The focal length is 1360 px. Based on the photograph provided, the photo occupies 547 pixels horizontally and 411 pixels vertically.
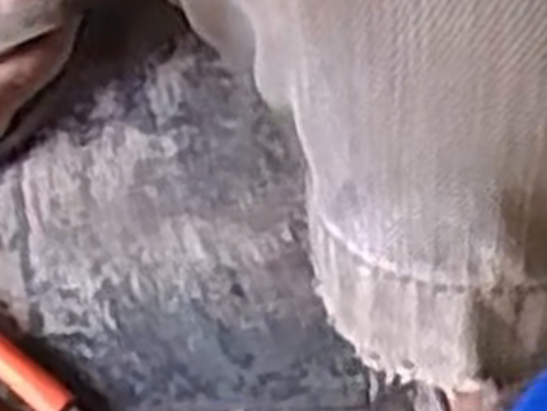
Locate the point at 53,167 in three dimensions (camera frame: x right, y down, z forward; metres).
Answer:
(-0.114, -0.020, 0.708)

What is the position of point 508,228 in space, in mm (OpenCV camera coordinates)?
(40, 4, 230)

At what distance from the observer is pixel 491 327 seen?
0.245m

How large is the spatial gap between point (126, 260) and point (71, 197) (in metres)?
0.046

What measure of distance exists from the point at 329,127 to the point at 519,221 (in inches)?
1.41

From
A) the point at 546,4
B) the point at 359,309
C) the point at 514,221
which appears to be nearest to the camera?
the point at 546,4

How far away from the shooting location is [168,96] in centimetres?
71.2

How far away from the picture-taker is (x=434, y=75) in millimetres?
209

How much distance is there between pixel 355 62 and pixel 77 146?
20.03 inches

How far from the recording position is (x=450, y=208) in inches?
8.89

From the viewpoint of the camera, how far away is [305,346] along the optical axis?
2.174 feet

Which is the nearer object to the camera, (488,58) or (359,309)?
(488,58)

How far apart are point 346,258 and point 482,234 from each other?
3.6 centimetres

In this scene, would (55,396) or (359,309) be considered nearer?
(359,309)

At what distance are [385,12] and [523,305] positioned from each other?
0.066 meters

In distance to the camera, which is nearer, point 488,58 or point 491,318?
point 488,58

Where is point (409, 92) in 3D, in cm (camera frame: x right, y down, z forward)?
(2.1, -1.8, 21.3)

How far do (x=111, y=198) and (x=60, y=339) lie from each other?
3.05 inches

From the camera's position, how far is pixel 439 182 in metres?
0.223

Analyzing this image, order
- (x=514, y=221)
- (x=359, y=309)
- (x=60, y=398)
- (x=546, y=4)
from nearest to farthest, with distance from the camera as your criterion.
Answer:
(x=546, y=4) < (x=514, y=221) < (x=359, y=309) < (x=60, y=398)

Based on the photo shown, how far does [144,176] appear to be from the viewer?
2.292 ft

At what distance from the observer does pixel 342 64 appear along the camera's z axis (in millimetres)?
218

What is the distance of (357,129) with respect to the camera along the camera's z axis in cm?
22.5
